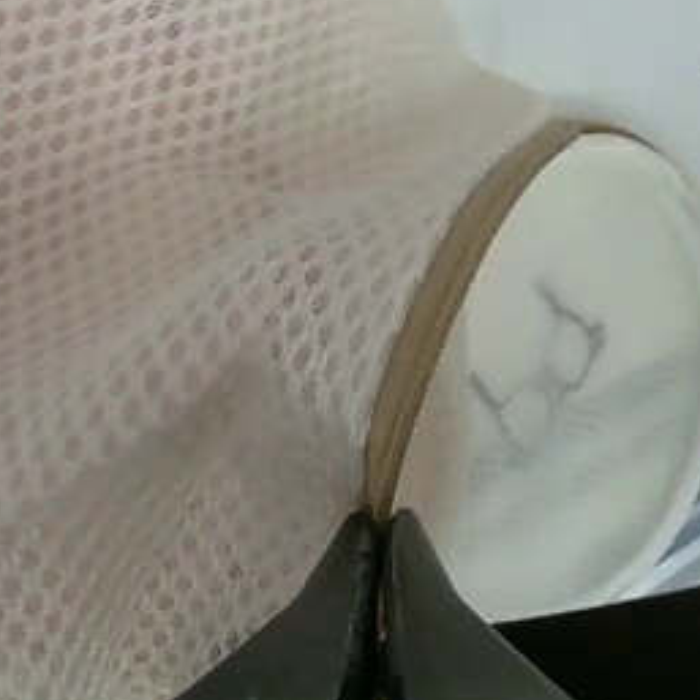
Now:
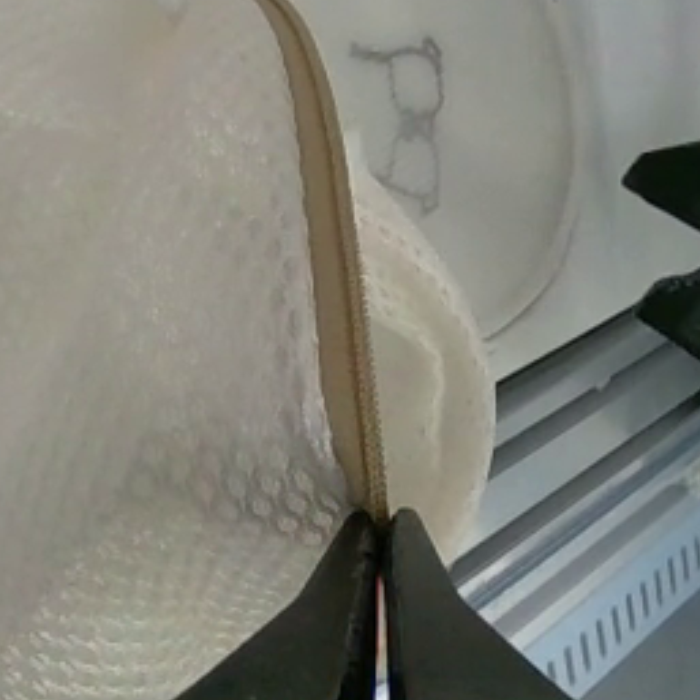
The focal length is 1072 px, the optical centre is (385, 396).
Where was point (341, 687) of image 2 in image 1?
on the gripper
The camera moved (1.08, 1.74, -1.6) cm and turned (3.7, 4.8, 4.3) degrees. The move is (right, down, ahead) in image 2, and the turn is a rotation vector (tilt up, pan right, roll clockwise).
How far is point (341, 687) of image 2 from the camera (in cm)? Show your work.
Same point in image 1: it moves with the camera, so can't triangulate
Depth by eye: about 8.8 cm
